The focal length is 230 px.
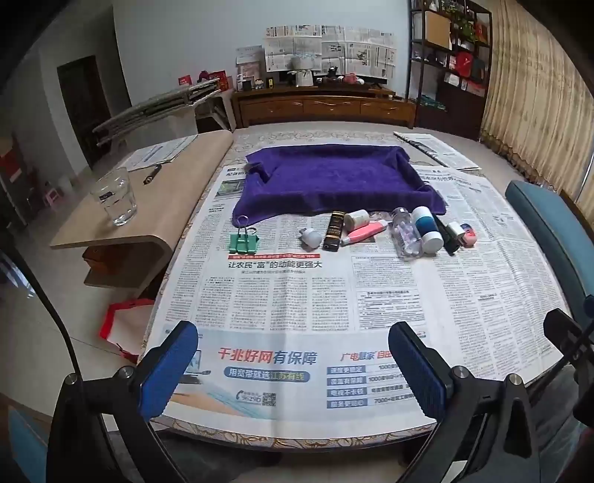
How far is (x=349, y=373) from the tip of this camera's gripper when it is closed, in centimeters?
14.1

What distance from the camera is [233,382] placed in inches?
8.27

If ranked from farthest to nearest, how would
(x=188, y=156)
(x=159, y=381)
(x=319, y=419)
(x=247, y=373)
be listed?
(x=188, y=156), (x=247, y=373), (x=319, y=419), (x=159, y=381)

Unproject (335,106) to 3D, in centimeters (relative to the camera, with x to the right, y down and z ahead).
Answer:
(39.5, -145.1, 180.2)

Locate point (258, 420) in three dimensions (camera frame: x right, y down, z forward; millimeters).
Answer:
(-35, 162, 186)

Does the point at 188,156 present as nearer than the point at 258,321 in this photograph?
No

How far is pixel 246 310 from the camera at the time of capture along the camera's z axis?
0.866 feet

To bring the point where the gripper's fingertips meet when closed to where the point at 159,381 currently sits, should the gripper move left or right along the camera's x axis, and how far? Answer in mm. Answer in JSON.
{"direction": "left", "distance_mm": 50}

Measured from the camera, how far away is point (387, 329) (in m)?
0.253

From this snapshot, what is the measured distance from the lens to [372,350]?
0.237 m

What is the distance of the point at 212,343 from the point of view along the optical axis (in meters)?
0.235

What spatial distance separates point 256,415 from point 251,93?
7.583ft

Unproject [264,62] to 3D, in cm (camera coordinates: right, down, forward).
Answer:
(-27.6, -187.8, 157.8)

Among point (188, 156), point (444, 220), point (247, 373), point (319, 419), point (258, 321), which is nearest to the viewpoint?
point (319, 419)

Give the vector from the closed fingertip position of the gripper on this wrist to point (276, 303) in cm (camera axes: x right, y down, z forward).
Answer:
(-2.0, 1.9, 14.1)

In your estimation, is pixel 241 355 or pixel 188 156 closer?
pixel 241 355

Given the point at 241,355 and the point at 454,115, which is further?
the point at 454,115

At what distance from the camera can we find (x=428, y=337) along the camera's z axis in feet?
0.799

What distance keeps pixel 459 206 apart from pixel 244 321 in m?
0.523

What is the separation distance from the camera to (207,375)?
0.212 m

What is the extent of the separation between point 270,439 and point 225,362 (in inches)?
3.84

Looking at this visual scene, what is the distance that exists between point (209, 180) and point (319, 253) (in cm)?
29.5

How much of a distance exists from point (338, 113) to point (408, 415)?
2.316 metres

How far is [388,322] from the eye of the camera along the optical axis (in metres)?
0.259

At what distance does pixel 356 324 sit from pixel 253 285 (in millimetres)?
136

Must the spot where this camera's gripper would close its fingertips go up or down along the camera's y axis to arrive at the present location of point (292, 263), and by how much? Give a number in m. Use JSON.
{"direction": "up", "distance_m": 0.028}

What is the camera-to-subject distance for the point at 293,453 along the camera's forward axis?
16.6 centimetres
